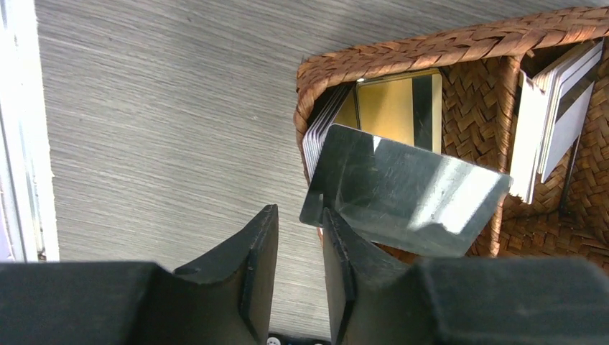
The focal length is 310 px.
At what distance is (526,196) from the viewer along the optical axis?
0.147 m

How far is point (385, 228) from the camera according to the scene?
0.154 meters

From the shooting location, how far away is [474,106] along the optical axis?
6.48 inches

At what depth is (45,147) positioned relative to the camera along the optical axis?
22.9cm

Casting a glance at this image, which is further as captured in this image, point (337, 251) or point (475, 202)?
point (475, 202)

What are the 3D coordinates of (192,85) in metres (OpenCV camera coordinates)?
(-0.075, -0.058, 0.207)

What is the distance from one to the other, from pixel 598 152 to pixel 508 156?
0.119 meters

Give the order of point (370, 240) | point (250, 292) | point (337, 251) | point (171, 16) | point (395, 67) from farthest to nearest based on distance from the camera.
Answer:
point (171, 16) > point (370, 240) > point (395, 67) > point (337, 251) > point (250, 292)

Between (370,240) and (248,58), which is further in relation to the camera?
(248,58)

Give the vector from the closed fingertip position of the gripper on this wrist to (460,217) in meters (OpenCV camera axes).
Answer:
(0.079, 0.003, 0.000)

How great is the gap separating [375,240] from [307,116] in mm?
71

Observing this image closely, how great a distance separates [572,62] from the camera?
0.155 m

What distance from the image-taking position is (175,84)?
0.677 ft

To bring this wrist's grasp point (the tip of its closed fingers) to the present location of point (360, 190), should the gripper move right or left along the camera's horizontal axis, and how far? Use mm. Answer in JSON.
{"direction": "right", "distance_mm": 30}

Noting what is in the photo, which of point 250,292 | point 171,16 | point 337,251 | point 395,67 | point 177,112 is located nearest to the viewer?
point 250,292

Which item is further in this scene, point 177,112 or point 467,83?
point 177,112

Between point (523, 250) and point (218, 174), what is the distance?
0.229m

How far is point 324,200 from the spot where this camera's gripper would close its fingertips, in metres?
0.014

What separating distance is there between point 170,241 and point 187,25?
0.174 metres

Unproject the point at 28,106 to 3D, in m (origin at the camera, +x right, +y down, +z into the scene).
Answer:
(-0.195, -0.047, 0.216)

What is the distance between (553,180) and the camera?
0.770 feet

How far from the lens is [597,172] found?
0.209 meters

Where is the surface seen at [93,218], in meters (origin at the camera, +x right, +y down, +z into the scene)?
(-0.176, 0.038, 0.256)

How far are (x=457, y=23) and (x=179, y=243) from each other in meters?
0.264

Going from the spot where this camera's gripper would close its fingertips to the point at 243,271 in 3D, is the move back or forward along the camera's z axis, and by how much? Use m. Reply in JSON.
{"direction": "back", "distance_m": 0.079}

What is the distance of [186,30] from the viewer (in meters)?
0.192

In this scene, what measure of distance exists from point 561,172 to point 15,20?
0.388 metres
